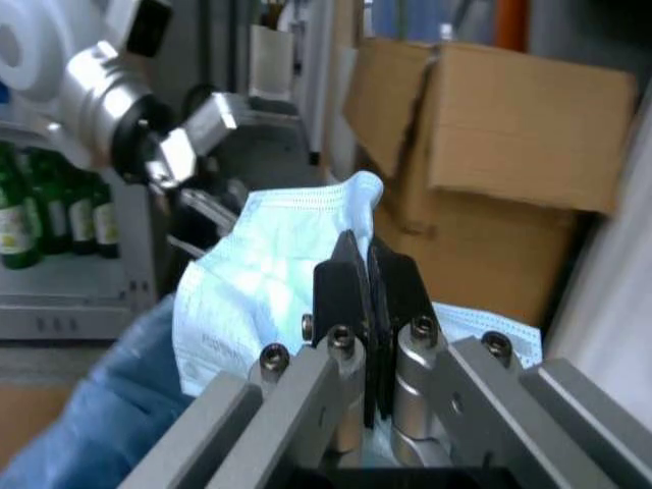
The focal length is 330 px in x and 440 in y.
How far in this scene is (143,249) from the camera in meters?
0.675

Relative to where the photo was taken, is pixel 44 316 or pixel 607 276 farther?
pixel 44 316

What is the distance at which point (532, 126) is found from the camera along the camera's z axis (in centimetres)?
54.3

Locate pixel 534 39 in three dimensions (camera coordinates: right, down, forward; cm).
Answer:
(50.9, -37.0, 77.6)

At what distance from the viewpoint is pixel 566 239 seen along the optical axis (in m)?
0.651

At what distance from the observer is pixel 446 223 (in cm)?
62.2

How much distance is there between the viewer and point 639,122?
537mm

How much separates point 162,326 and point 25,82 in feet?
0.639

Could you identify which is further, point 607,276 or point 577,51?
point 577,51

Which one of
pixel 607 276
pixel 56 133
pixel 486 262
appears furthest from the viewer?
pixel 486 262

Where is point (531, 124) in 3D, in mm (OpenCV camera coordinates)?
(350, -151, 543)

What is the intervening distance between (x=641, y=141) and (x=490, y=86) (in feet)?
0.795

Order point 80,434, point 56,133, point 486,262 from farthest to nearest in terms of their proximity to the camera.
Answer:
1. point 486,262
2. point 56,133
3. point 80,434

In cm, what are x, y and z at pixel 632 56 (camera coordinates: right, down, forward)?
(75.4, -34.4, 78.7)

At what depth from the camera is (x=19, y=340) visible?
0.692 meters

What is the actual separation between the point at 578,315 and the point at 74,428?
2.305 ft

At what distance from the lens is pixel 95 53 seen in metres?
0.281

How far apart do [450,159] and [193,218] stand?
418mm

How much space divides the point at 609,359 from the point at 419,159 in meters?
0.381

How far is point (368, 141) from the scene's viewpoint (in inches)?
28.04

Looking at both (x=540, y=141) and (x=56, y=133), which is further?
(x=540, y=141)

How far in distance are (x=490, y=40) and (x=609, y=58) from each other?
0.899ft

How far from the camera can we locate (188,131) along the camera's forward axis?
27.3cm
